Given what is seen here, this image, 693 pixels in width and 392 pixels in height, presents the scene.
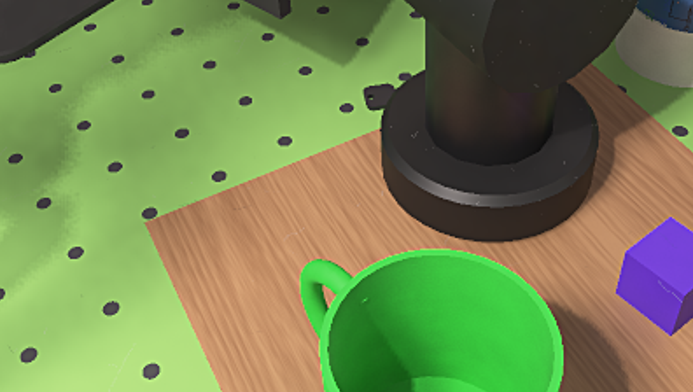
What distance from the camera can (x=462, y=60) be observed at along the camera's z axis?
1.385 ft

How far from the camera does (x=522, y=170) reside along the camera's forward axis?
464 millimetres

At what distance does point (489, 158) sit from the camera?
46.3cm

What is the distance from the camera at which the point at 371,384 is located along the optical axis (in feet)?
1.354

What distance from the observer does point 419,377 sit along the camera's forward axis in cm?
42.6

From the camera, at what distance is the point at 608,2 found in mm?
397

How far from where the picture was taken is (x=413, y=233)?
486mm

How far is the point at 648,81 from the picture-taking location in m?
0.554
